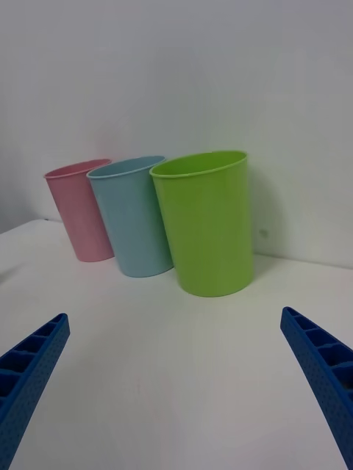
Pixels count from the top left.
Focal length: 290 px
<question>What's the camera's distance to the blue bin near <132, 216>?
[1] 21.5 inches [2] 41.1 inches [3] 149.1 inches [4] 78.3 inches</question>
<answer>1</answer>
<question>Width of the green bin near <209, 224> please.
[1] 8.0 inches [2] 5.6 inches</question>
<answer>2</answer>
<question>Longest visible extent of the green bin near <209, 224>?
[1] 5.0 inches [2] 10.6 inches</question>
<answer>2</answer>
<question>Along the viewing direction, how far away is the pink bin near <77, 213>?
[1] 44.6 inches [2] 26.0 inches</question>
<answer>2</answer>
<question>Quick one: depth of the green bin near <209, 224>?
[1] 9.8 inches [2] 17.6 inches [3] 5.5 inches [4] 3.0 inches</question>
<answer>2</answer>
